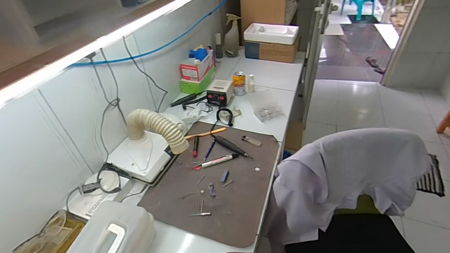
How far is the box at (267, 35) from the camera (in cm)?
150.4
